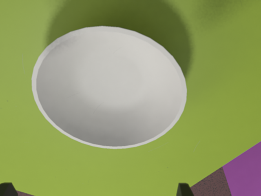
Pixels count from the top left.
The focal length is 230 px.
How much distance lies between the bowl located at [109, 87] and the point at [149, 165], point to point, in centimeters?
It comes to 11.9 centimeters.
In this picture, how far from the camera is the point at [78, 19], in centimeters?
Estimated at 15.9 centimeters.
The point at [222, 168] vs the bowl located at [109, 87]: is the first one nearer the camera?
No.
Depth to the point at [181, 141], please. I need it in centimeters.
Looks like 23.5 centimeters.
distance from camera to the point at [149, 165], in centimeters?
Roughly 26.3 centimeters from the viewpoint.
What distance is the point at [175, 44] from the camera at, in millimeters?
About 168 millimeters from the camera.
